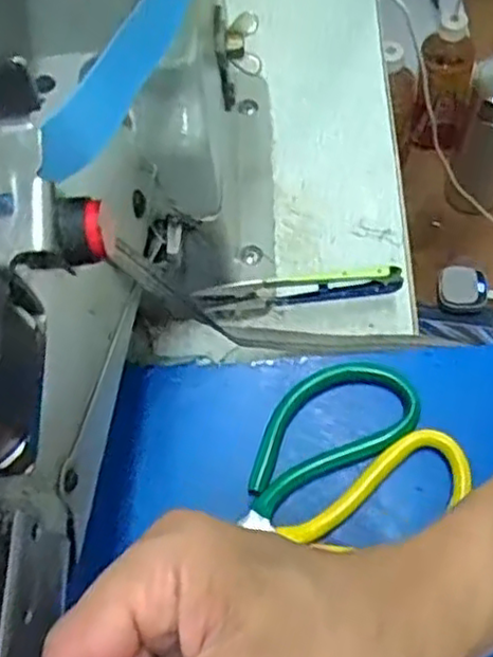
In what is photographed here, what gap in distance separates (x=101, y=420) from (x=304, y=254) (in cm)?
21.4

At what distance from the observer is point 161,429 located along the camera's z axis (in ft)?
1.295

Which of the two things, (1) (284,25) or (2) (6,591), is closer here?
(2) (6,591)

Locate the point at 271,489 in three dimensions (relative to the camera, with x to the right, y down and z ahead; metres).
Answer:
(0.013, 0.083, 0.371)

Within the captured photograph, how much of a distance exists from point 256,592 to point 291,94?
1.278 feet

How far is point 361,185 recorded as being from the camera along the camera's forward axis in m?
0.474

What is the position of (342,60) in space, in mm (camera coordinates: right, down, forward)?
(68, -188, 523)

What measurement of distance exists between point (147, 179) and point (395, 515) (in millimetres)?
207

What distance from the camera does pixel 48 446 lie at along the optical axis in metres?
0.253

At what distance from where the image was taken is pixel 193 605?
206 millimetres

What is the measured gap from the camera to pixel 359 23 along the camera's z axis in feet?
1.771

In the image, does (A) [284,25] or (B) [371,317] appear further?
(A) [284,25]

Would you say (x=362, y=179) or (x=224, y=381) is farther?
(x=362, y=179)

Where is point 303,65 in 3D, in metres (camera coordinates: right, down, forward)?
(0.040, -0.183, 0.517)

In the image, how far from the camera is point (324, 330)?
0.439 m

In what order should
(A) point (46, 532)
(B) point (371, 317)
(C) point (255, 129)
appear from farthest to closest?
(C) point (255, 129)
(B) point (371, 317)
(A) point (46, 532)

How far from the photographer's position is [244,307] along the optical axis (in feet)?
1.400

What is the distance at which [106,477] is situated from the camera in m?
0.385

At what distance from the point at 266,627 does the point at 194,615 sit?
2.3 cm

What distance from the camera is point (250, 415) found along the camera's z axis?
397mm

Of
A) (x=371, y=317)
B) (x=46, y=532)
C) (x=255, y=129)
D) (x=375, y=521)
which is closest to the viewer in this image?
(x=46, y=532)

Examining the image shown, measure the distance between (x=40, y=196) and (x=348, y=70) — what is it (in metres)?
0.392

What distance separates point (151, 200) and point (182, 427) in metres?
0.124
